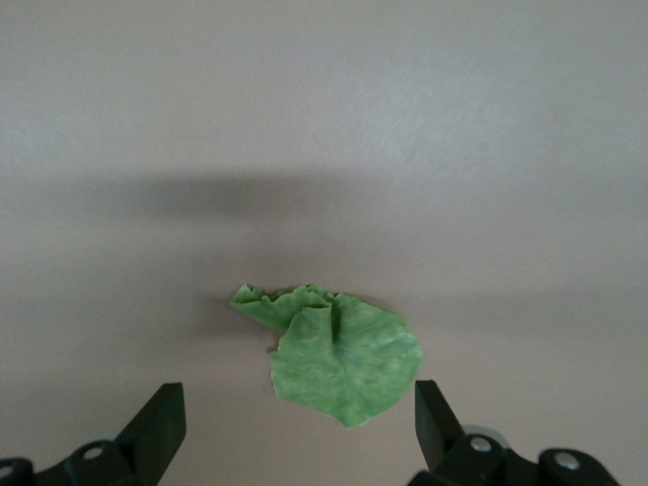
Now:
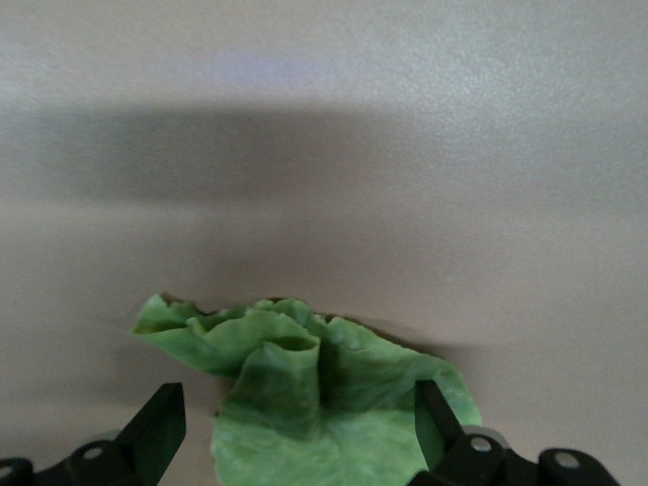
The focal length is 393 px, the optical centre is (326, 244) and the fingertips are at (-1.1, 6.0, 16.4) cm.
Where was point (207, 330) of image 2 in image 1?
[272, 301]
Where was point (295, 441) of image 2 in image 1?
[319, 365]
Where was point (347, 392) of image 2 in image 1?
[347, 335]
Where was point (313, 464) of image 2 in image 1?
[329, 378]
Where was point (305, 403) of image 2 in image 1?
[324, 341]
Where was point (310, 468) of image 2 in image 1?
[327, 381]
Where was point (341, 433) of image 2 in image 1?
[344, 360]
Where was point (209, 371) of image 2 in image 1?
[272, 325]
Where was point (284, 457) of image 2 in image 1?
[313, 375]
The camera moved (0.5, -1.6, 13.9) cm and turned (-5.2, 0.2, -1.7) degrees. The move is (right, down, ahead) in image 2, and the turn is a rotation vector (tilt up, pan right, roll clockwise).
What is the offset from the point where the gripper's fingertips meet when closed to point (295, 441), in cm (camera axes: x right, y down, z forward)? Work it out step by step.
Match in image 1: (319, 365)
Lens distortion: small
Corrected for the turn = (319, 365) rotated by (5.2, -0.2, 1.7) degrees = (315, 327)
Disparity in y = 327 - 441 = -114 px
Pixels from centre = 327 - 244 = 83 px
Depth = (focal length * move down - pixels from centre * move ahead) / disparity = (393 * (-1.6) - 83 * 13.9) / (-114) = (-628.8 - 1153.7) / (-114) = -1782.5 / (-114) = 15.6 cm
Right of the camera = (x - centre x) * depth / focal length = (295 - 326) * 15.6 / 393 = -1.2 cm
Down from the camera = (y - centre y) * depth / focal length = (441 - 244) * 15.6 / 393 = 7.8 cm
Offset = (right, down, depth) - fingertips = (-1.2, 7.8, 15.6) - (-1.1, 6.0, 16.4) = (-0.1, 1.8, -0.8) cm
Would closing now pinch that exact spot? no
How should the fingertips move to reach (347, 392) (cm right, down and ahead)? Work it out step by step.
Match in image 1: (347, 335)
Lens distortion: small
Corrected for the turn = (347, 335) rotated by (5.2, -0.2, 1.7) degrees = (343, 299)
Disparity in y = 299 - 392 = -93 px
Pixels from centre = 299 - 244 = 55 px
Depth = (focal length * move down - pixels from centre * move ahead) / disparity = (393 * (-1.6) - 55 * 13.9) / (-93) = (-628.8 - 764.5) / (-93) = -1393.3 / (-93) = 15.0 cm
Right of the camera = (x - centre x) * depth / focal length = (347 - 326) * 15.0 / 393 = 0.8 cm
Down from the camera = (y - centre y) * depth / focal length = (392 - 244) * 15.0 / 393 = 5.6 cm
Offset = (right, down, depth) - fingertips = (0.8, 5.6, 15.0) - (-1.1, 6.0, 16.4) = (1.9, -0.4, -1.4) cm
Would closing now pinch that exact spot? yes
